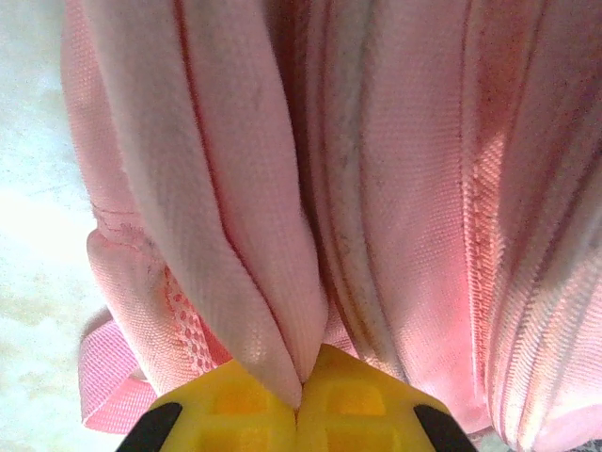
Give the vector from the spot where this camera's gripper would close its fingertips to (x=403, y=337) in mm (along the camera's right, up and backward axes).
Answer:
(27, 6, -1)

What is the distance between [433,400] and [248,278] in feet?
0.129

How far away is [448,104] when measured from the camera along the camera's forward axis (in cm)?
8.2

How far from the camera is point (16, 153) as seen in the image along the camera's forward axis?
0.359 feet

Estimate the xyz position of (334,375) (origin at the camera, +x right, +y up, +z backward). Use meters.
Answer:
(0.008, -0.029, -0.074)

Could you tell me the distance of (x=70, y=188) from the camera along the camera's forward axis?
12.1 centimetres

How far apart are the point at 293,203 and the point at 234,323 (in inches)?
0.96

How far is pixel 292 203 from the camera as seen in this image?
70mm

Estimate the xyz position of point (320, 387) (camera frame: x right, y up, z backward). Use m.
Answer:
(0.005, -0.030, -0.070)

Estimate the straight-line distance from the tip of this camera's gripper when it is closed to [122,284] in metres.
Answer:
0.050

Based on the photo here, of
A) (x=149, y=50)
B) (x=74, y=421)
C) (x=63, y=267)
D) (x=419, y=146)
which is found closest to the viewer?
(x=149, y=50)

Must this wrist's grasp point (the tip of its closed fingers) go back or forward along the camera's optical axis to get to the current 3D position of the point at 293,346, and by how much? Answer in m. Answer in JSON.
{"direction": "back", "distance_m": 0.020}

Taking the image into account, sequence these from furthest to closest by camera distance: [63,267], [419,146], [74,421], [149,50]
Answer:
[74,421]
[63,267]
[419,146]
[149,50]

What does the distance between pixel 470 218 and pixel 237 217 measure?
6.0 cm

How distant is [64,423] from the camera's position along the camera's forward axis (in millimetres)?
171

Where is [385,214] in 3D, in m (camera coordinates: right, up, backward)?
(0.020, 0.003, -0.082)

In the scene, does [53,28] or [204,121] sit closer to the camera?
[204,121]

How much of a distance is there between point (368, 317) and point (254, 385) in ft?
0.106

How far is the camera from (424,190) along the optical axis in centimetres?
8.5

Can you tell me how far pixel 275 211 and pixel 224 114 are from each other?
0.019 metres

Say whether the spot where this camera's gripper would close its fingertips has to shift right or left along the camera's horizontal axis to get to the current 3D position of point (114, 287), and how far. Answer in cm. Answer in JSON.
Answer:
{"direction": "left", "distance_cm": 4.9}

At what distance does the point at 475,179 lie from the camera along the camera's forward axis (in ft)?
0.291

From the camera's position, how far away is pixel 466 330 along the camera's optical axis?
0.346 ft

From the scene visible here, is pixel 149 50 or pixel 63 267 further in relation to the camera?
pixel 63 267

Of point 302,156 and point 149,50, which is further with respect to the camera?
point 302,156

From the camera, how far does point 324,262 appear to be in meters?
0.087
